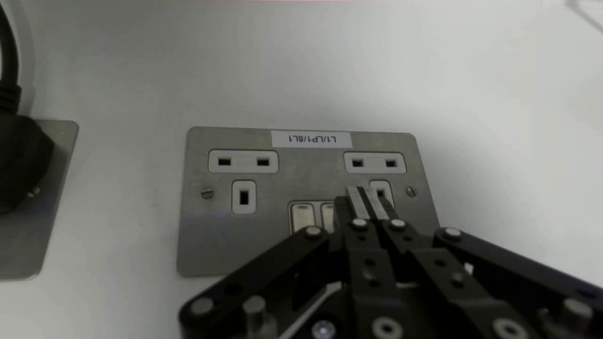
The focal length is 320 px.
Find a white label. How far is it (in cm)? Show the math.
Location: (300, 139)
Endpoints: (271, 138), (351, 140)
Span in pixels = sqrt((351 - 271)^2 + (140 - 138)^2) = 80 px
True span: about 5.1 cm
Depth = focal length * true span / span in pixels = 320 * 5.1 / 80 = 20.4 cm
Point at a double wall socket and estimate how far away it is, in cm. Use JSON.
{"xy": [266, 177], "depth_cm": 18.7}
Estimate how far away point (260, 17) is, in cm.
24.5
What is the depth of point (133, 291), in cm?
15.0
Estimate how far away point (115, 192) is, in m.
0.170
